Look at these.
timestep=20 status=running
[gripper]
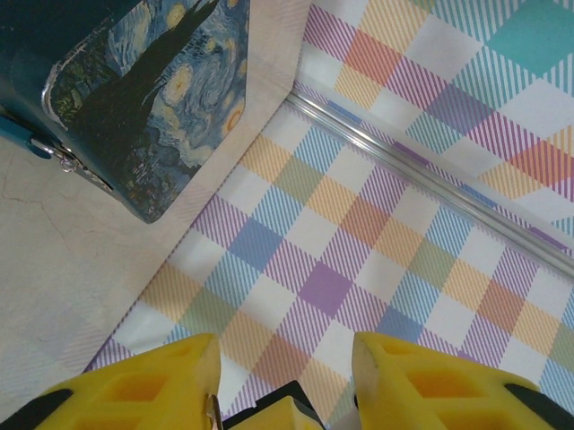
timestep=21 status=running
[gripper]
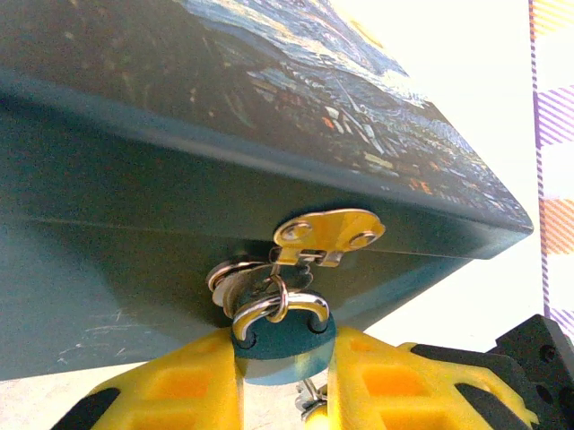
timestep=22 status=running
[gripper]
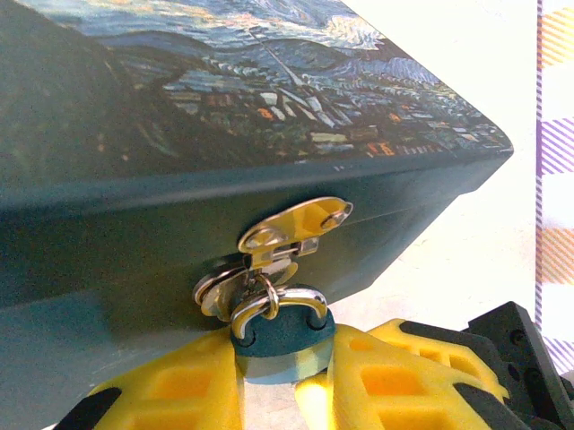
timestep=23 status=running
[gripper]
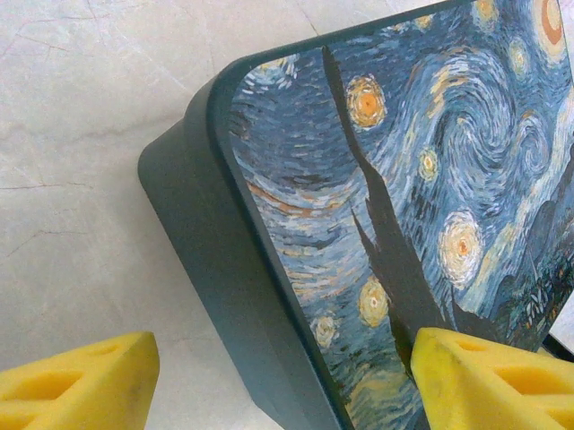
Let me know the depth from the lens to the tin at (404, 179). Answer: 98 mm
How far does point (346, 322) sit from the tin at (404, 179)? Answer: 43 mm
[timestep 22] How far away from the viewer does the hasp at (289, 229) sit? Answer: 61 mm
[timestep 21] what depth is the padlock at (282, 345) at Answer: 76 mm
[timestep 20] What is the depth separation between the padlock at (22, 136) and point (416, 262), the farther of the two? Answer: 599 mm
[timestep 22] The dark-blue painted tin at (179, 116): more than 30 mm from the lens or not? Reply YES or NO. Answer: YES
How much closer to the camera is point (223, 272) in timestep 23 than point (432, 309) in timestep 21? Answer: 219 mm
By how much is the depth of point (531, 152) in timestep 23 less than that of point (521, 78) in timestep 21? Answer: 350 mm
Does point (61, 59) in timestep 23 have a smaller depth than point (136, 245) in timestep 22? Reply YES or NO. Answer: NO
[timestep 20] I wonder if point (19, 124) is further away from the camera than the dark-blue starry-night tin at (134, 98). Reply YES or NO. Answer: YES
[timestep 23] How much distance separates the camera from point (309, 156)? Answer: 81 mm
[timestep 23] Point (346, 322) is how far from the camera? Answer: 85 mm
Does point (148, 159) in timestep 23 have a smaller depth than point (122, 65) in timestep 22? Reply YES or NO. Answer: NO
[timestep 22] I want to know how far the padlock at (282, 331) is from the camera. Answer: 78 mm
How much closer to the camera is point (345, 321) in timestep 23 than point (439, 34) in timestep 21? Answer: 258 mm
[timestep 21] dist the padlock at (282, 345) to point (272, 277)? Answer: 16 mm
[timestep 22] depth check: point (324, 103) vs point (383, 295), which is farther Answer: point (383, 295)
